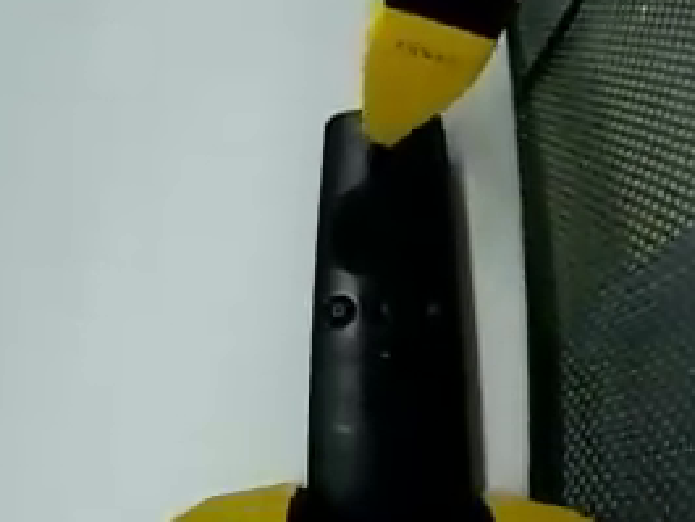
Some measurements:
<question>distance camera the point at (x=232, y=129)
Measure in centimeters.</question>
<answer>It's 18.5 cm away.</answer>
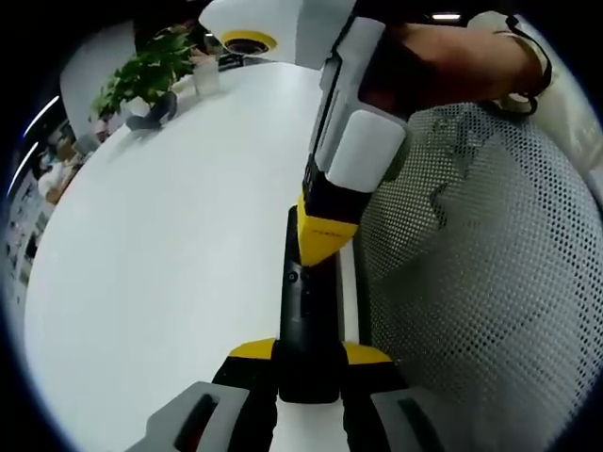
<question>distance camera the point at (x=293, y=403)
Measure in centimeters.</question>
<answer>It's 9.9 cm away.</answer>
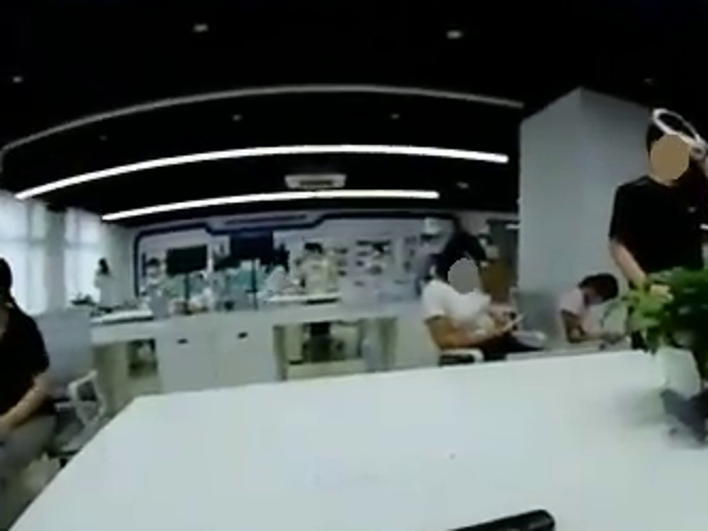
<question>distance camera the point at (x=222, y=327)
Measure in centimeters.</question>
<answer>It's 261.0 cm away.</answer>
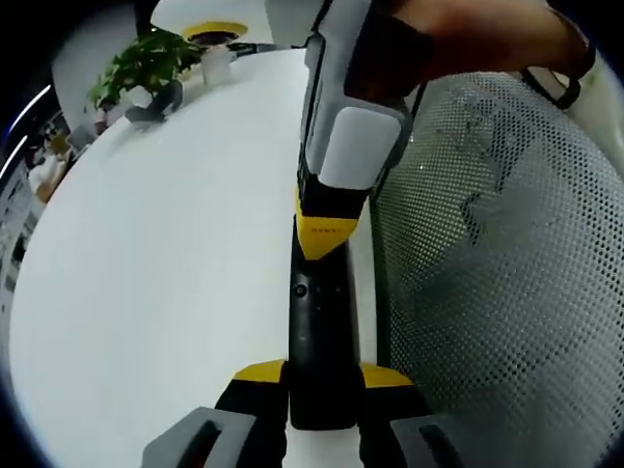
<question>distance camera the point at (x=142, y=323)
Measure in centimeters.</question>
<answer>It's 13.3 cm away.</answer>
